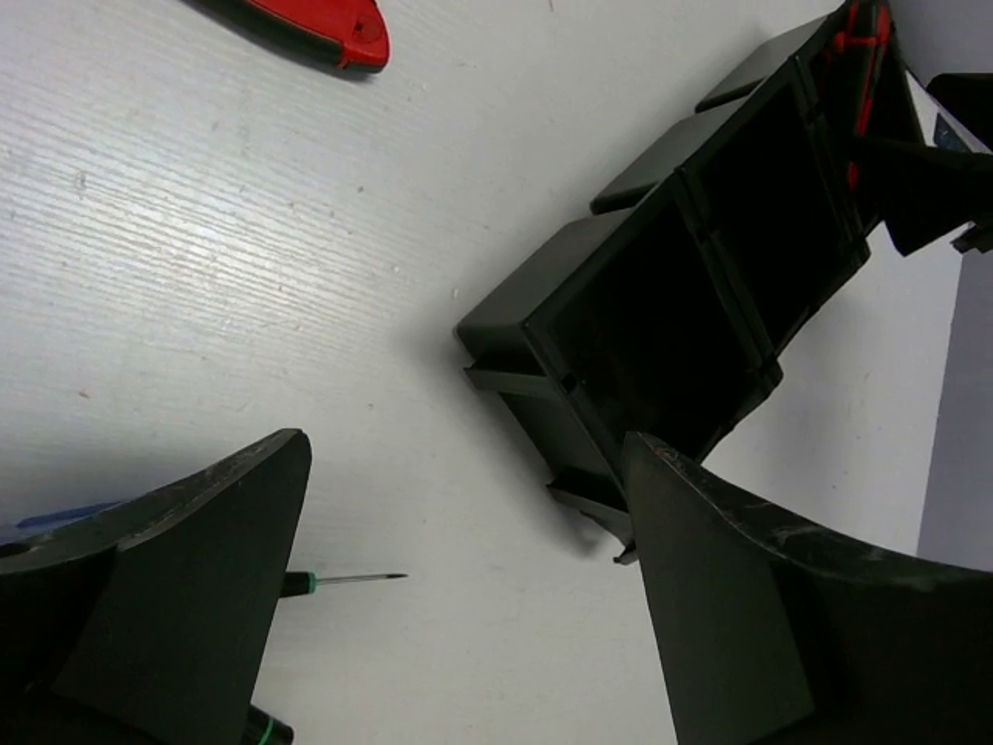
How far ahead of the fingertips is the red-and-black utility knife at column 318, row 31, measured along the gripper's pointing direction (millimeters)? approximately 192 mm
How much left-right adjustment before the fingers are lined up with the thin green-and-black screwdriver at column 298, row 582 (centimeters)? left 8.0 cm
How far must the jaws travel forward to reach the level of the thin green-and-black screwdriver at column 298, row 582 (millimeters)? approximately 21 mm
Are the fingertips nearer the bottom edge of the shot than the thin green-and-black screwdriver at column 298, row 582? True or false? false
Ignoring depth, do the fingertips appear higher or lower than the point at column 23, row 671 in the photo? higher
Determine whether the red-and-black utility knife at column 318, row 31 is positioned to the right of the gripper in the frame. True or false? false
